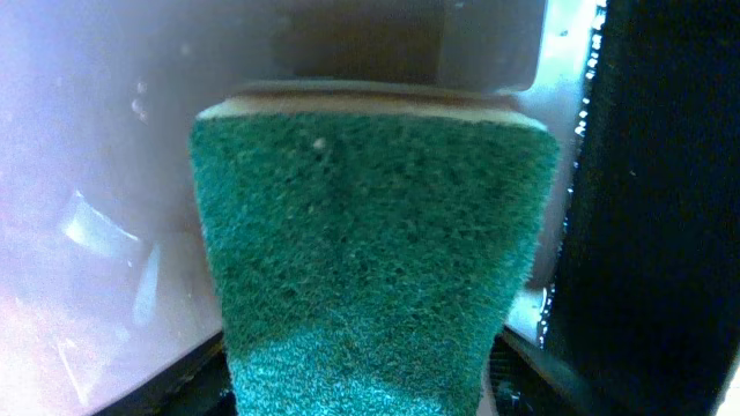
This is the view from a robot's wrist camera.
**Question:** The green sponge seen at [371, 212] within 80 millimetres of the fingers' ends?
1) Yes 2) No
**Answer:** 1) Yes

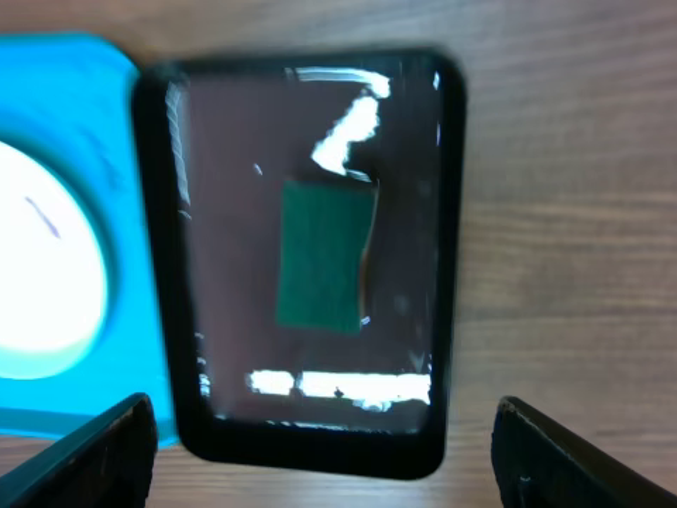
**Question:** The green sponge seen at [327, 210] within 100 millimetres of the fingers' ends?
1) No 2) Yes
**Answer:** 1) No

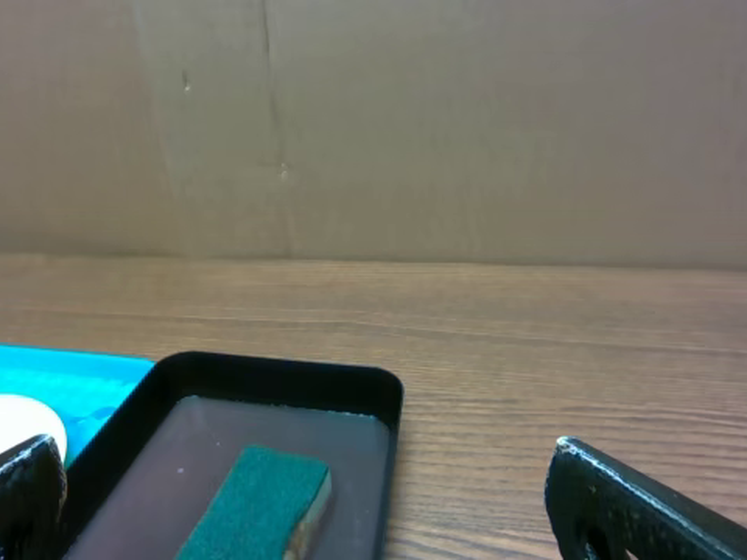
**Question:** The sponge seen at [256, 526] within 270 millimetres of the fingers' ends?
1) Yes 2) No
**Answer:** 1) Yes

